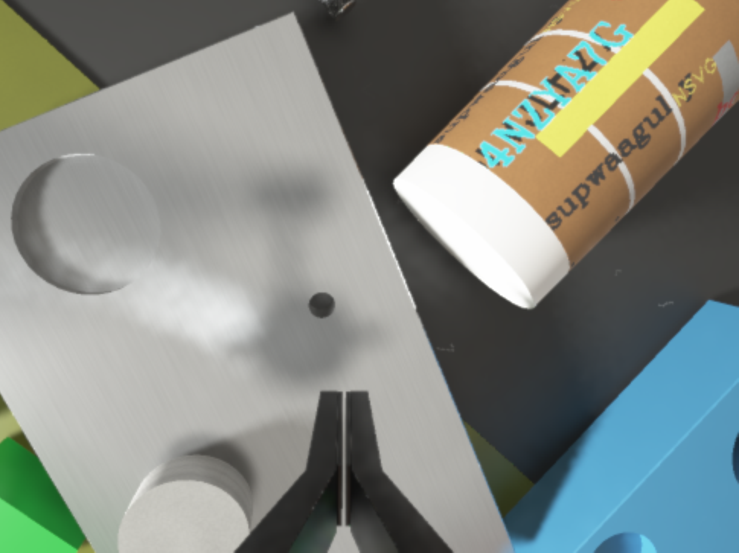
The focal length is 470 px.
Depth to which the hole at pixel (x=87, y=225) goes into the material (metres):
0.004 m
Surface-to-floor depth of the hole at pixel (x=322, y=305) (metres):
0.013 m
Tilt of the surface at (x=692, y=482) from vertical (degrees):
90 deg
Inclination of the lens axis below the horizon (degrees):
77 deg
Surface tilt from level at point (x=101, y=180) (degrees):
0 deg
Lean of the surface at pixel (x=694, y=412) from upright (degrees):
1 deg
